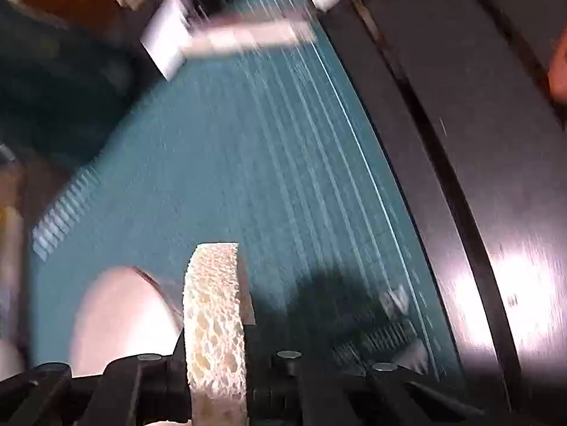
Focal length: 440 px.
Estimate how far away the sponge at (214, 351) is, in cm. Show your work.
True span ≈ 1.3 cm
Endpoints: (186, 352), (245, 350)
Apparent span = √((245 − 186)² + (352 − 350)²) = 59 px
Distance from the camera = focal length × true span ÷ apparent span = 440 × 1.3 ÷ 59 = 9.7 cm
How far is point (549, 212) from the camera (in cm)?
13.5
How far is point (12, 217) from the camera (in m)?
0.65
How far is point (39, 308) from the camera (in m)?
0.51
